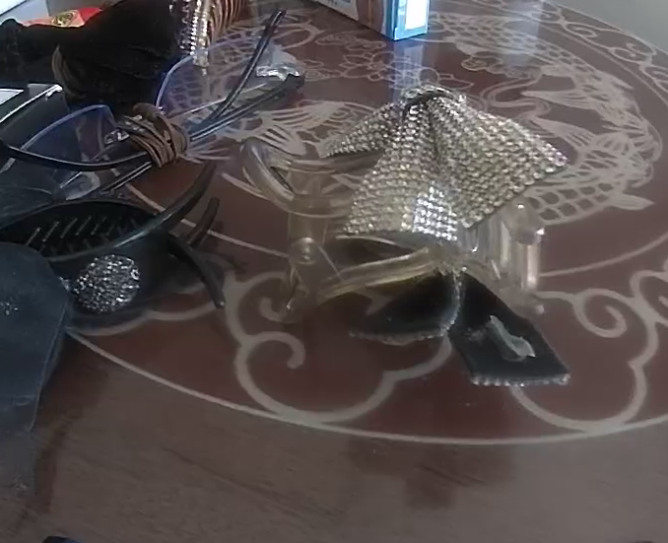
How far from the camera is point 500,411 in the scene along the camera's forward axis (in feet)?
0.44

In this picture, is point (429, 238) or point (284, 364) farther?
point (284, 364)

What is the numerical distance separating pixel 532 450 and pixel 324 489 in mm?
47

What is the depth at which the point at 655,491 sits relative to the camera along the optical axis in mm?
116

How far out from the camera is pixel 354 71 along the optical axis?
256 millimetres

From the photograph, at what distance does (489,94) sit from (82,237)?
0.17 m

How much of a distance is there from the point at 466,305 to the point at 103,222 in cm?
9.3

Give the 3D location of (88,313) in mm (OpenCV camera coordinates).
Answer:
(-64, 9, 148)

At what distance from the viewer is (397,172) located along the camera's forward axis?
115mm

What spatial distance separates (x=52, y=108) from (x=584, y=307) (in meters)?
0.18

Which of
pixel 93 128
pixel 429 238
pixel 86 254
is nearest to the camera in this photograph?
pixel 429 238

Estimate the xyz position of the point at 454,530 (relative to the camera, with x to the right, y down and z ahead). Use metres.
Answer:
(0.025, 0.052, 0.113)

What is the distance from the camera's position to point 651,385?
0.450ft

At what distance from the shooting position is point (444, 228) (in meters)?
0.11

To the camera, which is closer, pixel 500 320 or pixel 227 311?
pixel 500 320

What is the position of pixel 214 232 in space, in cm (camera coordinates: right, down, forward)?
(-3.6, -1.2, 18.0)

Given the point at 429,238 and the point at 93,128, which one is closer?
the point at 429,238

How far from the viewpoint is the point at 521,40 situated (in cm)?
29.0

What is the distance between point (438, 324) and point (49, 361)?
8.9 centimetres

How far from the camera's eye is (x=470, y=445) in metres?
0.13

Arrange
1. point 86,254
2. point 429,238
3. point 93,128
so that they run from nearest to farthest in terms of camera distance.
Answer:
point 429,238
point 86,254
point 93,128

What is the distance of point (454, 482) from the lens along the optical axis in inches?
4.75
